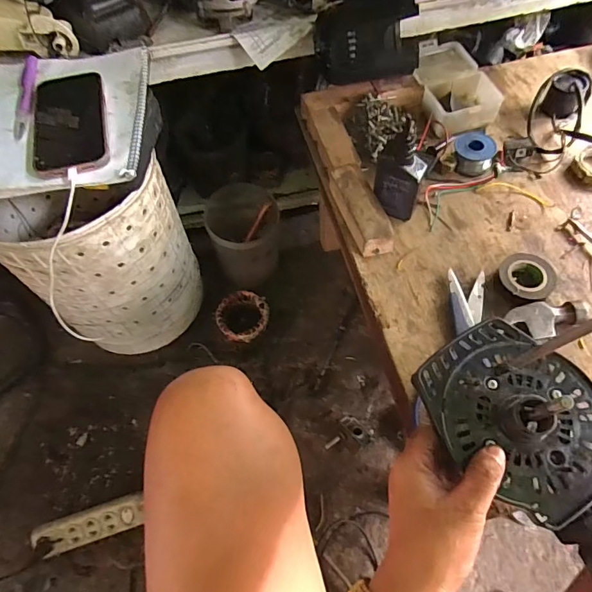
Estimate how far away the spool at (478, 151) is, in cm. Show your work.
Edges: (475, 131), (475, 177)
Actual size ≈ 6.3 cm
Apparent size = 177 − 131 = 46 px
Focal length ≈ 440 px
Distance from the camera = focal length × actual size / apparent size = 440 × 6.3 / 46 = 60.3 cm
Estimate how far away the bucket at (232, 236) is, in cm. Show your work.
Edges: (241, 182), (241, 289)
Actual size ≈ 21.4 cm
Apparent size = 289 − 182 = 107 px
Distance from the camera = focal length × actual size / apparent size = 440 × 21.4 / 107 = 88.0 cm
